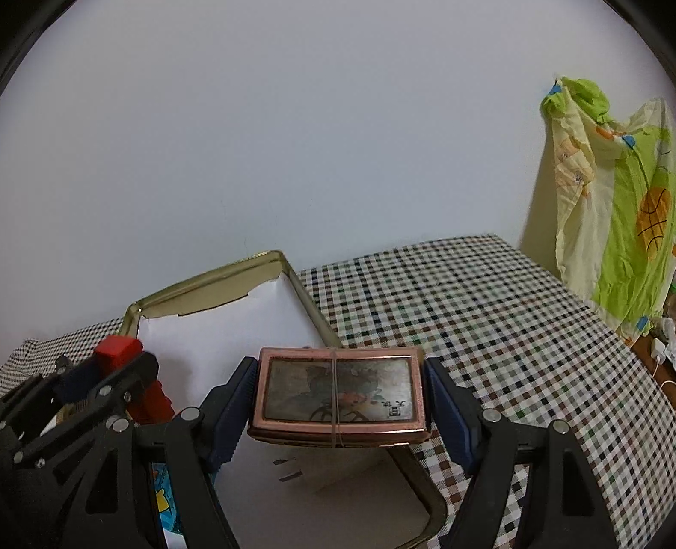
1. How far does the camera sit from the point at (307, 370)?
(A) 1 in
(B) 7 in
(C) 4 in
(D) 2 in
(C)
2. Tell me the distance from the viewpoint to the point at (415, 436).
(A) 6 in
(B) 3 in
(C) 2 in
(B)
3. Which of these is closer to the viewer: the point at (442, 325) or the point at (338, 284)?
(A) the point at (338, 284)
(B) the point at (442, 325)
(B)
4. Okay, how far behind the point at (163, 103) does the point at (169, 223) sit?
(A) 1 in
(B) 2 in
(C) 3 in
(C)
